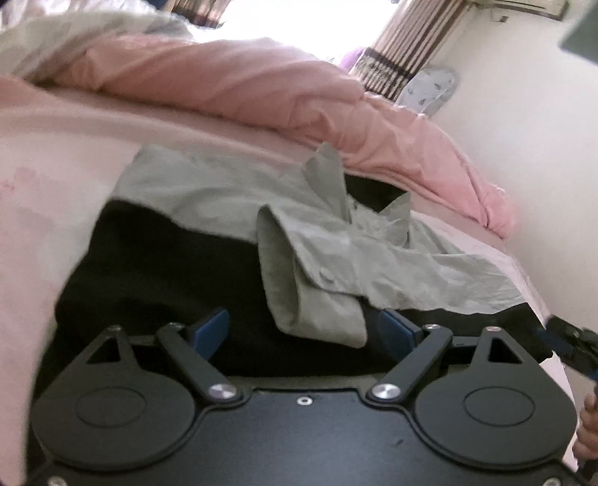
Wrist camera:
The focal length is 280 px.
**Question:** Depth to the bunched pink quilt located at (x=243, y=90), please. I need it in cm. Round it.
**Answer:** In camera coordinates, the bunched pink quilt located at (x=243, y=90) has a depth of 38 centimeters.

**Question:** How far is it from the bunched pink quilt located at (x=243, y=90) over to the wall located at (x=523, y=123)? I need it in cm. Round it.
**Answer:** The vector from the bunched pink quilt located at (x=243, y=90) to the wall located at (x=523, y=123) has a length of 172 centimeters.

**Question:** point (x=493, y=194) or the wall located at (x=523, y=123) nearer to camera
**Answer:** Comparing point (x=493, y=194) with the wall located at (x=523, y=123), the nearer to the camera is point (x=493, y=194).

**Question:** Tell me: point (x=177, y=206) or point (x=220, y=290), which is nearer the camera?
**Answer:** Comparing point (x=177, y=206) and point (x=220, y=290), the smaller distance from the camera belongs to point (x=220, y=290).

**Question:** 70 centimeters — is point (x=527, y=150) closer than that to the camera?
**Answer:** no

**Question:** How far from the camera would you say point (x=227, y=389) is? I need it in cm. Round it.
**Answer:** Point (x=227, y=389) has a depth from the camera of 6 centimeters.

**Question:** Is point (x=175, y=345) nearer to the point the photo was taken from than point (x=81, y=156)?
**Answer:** yes

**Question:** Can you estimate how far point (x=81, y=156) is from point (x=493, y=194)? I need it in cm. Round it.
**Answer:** The real-world distance between point (x=493, y=194) and point (x=81, y=156) is approximately 97 centimeters.

